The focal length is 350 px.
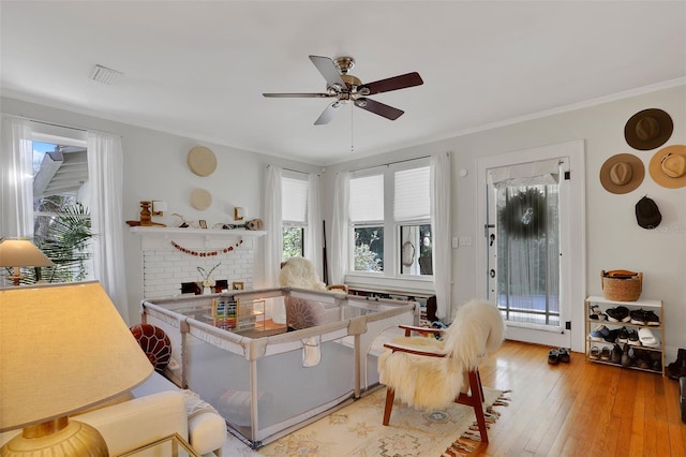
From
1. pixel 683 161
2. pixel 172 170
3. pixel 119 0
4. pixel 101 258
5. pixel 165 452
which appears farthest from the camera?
pixel 172 170

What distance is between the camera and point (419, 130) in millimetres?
4746

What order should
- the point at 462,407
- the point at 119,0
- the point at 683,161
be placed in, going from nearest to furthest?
the point at 119,0
the point at 462,407
the point at 683,161

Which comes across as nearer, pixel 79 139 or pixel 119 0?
pixel 119 0

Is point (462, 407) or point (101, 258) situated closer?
point (462, 407)

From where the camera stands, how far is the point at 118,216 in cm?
403

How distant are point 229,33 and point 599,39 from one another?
2.71m

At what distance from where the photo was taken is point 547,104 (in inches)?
152

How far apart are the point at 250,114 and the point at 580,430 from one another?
163 inches

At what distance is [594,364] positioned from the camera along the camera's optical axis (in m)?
3.47

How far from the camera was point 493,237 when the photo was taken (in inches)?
177

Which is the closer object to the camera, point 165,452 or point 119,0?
point 165,452

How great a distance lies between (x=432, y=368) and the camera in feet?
7.24

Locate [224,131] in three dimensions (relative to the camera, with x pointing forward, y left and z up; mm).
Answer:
(4734, 1591, 1303)

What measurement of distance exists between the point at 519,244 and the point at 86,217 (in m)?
5.09

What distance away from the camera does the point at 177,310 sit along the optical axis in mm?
3377

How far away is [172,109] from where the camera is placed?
12.9 ft

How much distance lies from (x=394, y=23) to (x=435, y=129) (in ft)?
8.09

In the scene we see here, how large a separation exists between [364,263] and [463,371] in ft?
12.9

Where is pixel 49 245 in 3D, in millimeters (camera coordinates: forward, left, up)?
(3734, 3107, -176)

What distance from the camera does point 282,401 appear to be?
7.77 ft

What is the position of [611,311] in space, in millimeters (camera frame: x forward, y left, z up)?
(3451, -2630, -814)

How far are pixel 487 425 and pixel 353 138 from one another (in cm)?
388
